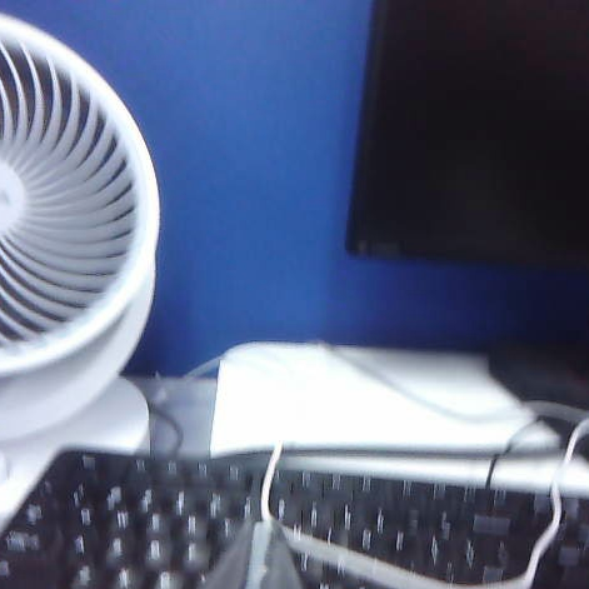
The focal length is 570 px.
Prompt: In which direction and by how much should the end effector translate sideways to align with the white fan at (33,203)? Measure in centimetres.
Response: 15.7 cm to the left.

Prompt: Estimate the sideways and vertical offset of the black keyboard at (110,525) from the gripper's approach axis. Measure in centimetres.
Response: 10.3 cm to the left; 17.5 cm down.

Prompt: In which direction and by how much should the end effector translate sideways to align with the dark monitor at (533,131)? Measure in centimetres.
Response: 16.1 cm to the right.

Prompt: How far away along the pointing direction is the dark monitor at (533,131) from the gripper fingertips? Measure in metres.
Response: 0.355 m.

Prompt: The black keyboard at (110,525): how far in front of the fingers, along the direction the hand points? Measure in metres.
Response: 0.145 m.

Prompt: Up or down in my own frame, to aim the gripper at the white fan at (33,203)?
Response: Down.

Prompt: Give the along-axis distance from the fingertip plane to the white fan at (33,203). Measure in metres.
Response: 0.249 m.

